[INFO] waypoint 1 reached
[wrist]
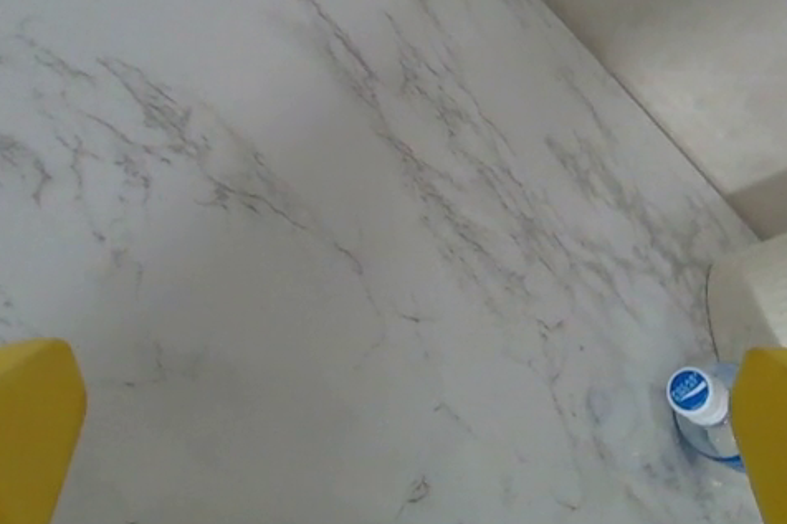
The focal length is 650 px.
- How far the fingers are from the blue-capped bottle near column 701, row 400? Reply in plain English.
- Something like 35.7 centimetres.
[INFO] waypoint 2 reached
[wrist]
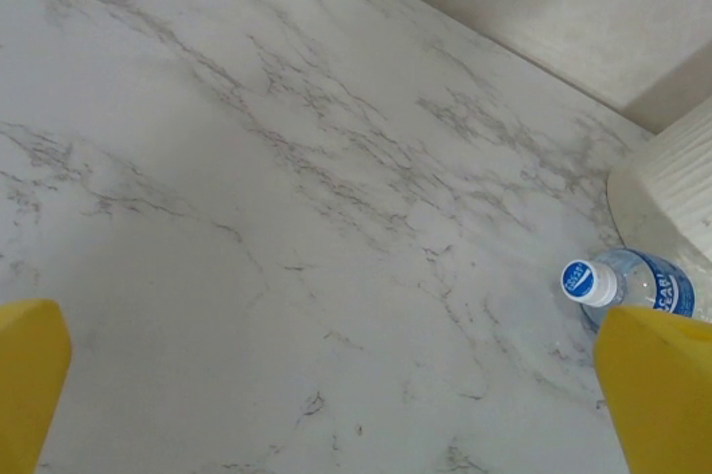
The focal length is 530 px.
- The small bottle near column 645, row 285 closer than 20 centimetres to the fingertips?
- No
